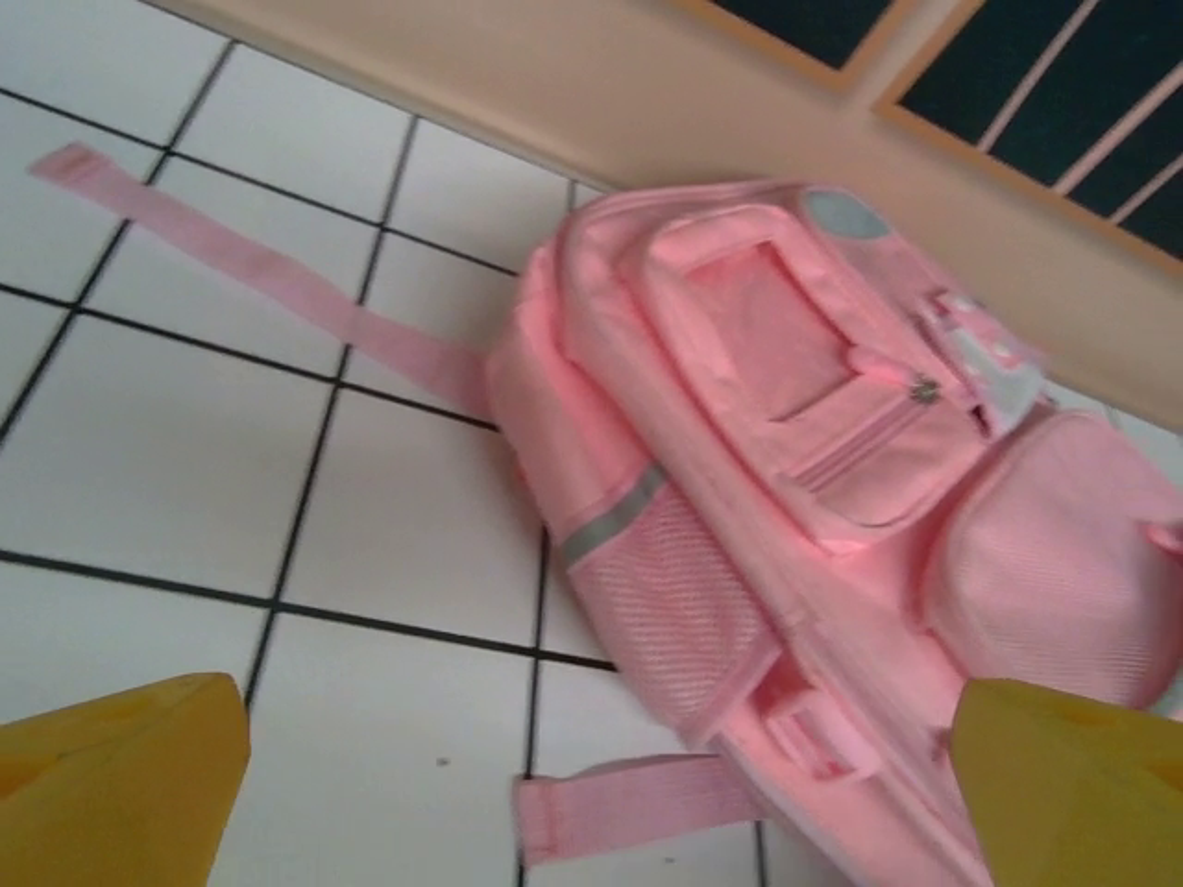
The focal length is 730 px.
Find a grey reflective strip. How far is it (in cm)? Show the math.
Pixel: (601, 527)
Endpoints: (566, 559), (664, 474)
Apparent size = √((664 - 566)² + (559 - 474)²) = 130 px
Real size ≈ 4.9 cm
Depth = focal length · real size / apparent size = 730 · 4.9 / 130 = 27.5 cm
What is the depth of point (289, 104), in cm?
38.3
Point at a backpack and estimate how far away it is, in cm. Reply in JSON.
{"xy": [823, 507], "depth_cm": 26.5}
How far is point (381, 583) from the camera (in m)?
0.28
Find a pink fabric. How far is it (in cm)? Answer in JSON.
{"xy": [621, 804], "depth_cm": 27.2}
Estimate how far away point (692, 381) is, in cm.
27.7
